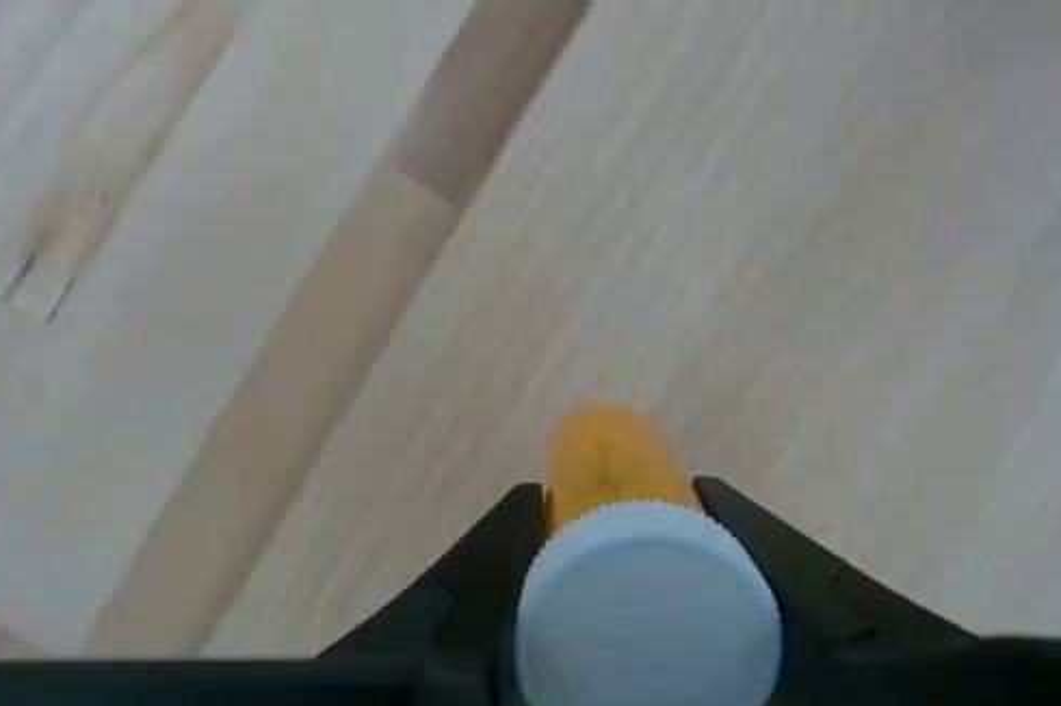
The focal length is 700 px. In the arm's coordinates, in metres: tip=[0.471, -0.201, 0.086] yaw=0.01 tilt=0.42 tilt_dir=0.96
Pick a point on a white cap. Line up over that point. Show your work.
White cap: at (648, 629)
Where the gripper would land: (543, 479)
Gap right in the picture ≈ -0.011 m (as if seen from straight overhead; perspective puts the point's pixel right of the landing spot)
Gap up in the picture ≈ -0.003 m
Picture right, in the arm's axes = (cos(yaw), sin(yaw)) = (cos(0.01), sin(0.01)) = (1.000, 0.010)
Picture up, in the arm's axes = (-sin(yaw), cos(yaw)) = (-0.010, 1.000)
Move = gap right × picture right + gap up × picture up = -0.011 × (1.000, 0.010) + (-0.003) × (-0.010, 1.000) = (-0.011, -0.003) m
Target = tip + move = (0.471, -0.201) + (-0.011, -0.003) = (0.460, -0.204) m
Length of the move = √((-0.011)² + (-0.003)²) = 0.011 m
Lined up before moving (within 0.02 m)? 0.011 < 0.02, so yes
